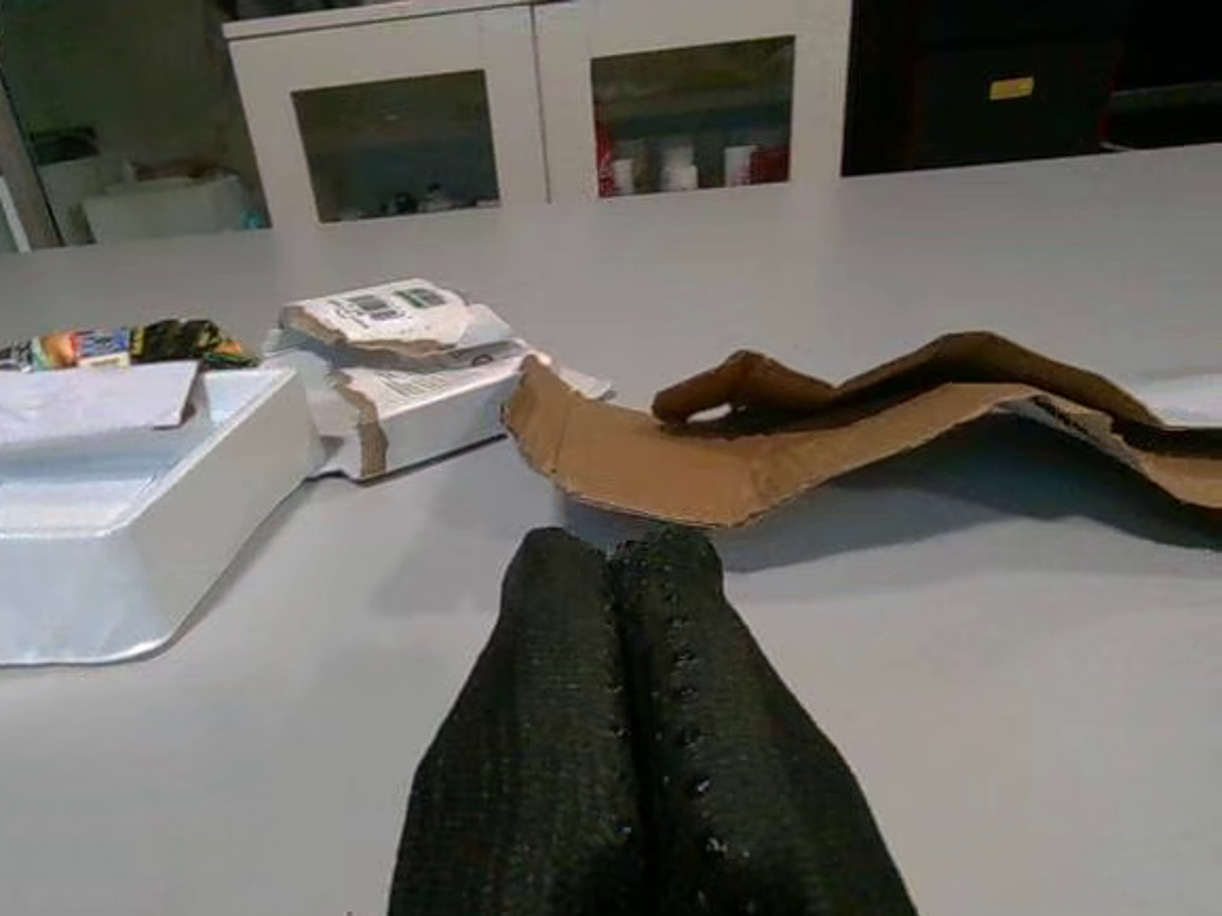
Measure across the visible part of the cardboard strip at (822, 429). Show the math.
Physical size ≈ 17.2 cm
Edges: (511, 433), (1180, 425)
Size in pixels = √((1180 - 511)² + (433 - 425)²) = 669 px
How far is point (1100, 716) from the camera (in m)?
0.16
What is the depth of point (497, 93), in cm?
100.5
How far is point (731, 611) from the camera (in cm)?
8.2
